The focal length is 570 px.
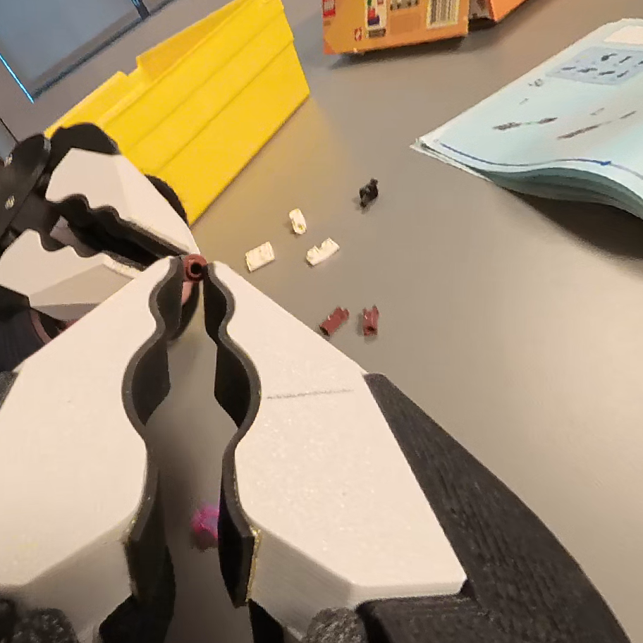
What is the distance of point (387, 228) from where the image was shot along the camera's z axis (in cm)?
30.5

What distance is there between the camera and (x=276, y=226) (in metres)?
0.366

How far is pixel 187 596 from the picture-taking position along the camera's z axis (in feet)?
0.600

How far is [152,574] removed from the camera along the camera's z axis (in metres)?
0.184

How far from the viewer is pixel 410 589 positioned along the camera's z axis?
0.068m

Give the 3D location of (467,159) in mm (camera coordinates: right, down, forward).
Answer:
(70, -84, 318)

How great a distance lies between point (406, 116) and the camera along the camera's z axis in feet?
1.319

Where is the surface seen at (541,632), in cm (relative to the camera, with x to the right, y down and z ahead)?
(2.2, 3.3, 6.6)

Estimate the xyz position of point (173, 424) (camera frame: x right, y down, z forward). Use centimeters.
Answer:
(-7.0, 4.8, 25.5)

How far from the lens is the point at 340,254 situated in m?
0.305

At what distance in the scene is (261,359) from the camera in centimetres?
10.0

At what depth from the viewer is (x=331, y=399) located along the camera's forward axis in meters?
0.093
